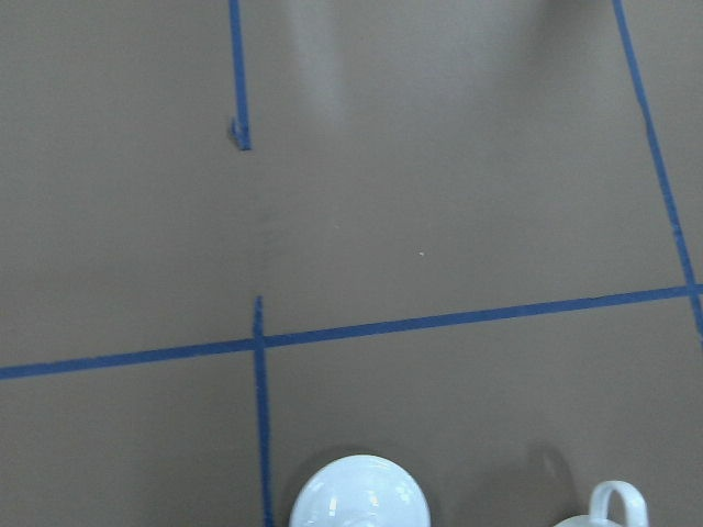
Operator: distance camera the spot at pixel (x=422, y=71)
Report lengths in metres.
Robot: about 0.493 m
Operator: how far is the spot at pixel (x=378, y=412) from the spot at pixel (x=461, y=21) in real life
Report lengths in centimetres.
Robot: about 38.6 cm
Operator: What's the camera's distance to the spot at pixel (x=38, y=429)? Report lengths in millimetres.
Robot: about 395 mm
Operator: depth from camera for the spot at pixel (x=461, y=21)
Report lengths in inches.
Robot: about 20.1 in
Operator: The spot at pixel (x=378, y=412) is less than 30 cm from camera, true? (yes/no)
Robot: no
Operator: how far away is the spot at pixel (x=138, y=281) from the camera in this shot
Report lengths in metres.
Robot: about 0.426 m
